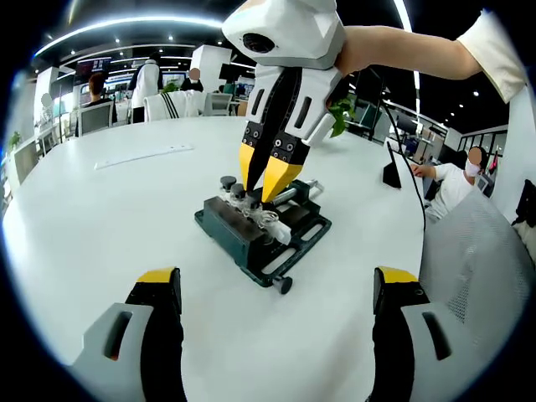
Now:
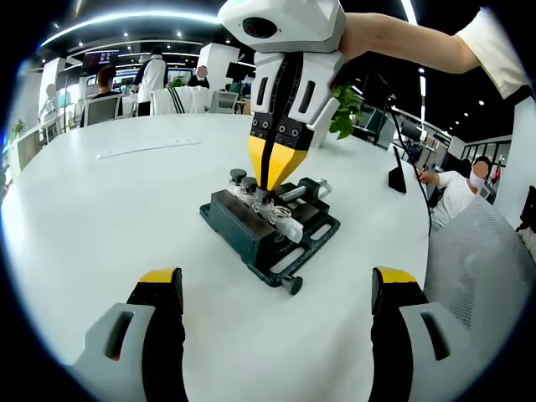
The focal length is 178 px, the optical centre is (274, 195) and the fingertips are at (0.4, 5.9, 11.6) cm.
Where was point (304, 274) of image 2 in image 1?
[294, 274]
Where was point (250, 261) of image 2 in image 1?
[243, 263]
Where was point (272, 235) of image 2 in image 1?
[261, 238]
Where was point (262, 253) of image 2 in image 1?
[253, 255]
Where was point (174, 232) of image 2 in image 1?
[171, 238]
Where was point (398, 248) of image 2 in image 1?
[391, 245]
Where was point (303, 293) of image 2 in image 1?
[294, 293]
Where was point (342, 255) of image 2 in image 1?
[334, 254]
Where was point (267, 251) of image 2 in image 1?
[258, 254]
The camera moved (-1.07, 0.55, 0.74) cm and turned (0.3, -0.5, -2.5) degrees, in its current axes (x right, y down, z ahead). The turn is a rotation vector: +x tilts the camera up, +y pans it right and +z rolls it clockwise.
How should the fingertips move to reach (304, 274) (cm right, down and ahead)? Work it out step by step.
Same point in image 1: (294, 274)
Lens distortion: too large to triangulate
Estimated depth ≈ 16.6 cm
Right of the camera ≈ 3.0 cm
Down from the camera ≈ 8.0 cm
From the fingertips = (right, down, depth) - fingertips = (3.0, 8.0, 16.6) - (0.4, 5.9, 11.6) = (2.6, 2.1, 5.0) cm
Between the fingers? no
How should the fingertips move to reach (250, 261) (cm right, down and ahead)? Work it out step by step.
Same point in image 1: (243, 263)
Lens distortion: small
With the camera's turn undone = (243, 263) rotated by (-0.3, 0.5, 2.5) degrees = (242, 263)
Disparity in x = 242 - 250 = -8 px, too small to triangulate
Estimated depth ≈ 15.6 cm
Right of the camera ≈ -2.2 cm
Down from the camera ≈ 6.1 cm
From the fingertips = (right, down, depth) - fingertips = (-2.2, 6.1, 15.6) - (0.4, 5.9, 11.6) = (-2.6, 0.2, 4.0) cm
Between the fingers? no
